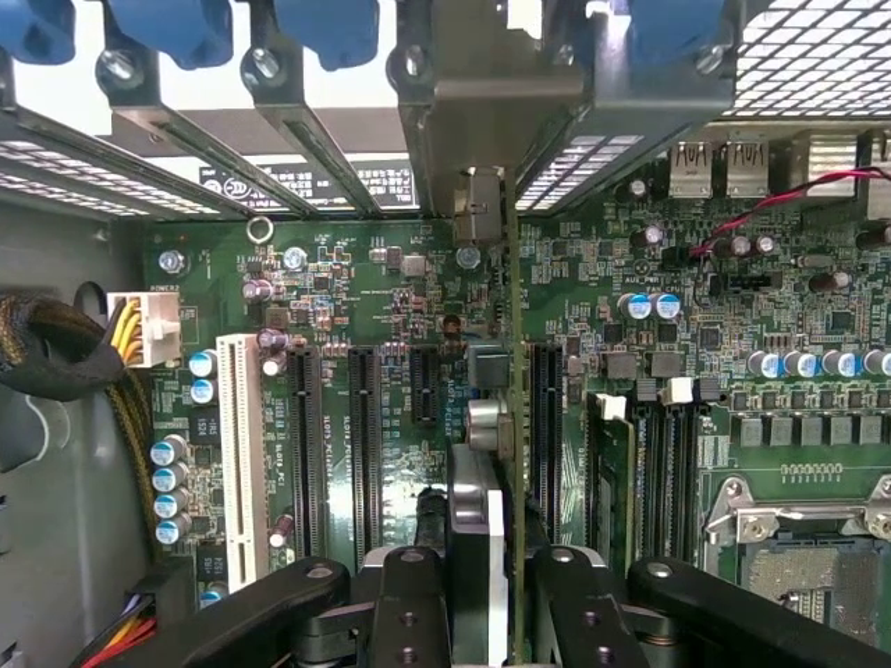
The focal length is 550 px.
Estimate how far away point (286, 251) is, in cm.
18.4
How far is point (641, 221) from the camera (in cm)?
18.4
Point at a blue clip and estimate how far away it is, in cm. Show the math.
Pixel: (327, 28)
Edges: (291, 36), (377, 36)
Span in pixels = 377 − 291 = 86 px
Physical span ≈ 1.1 cm
Distance = focal length × physical span ÷ span in pixels = 550 × 1.1 ÷ 86 = 7.0 cm
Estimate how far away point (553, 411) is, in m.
0.181
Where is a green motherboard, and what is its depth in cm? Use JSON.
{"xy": [364, 279], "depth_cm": 18.5}
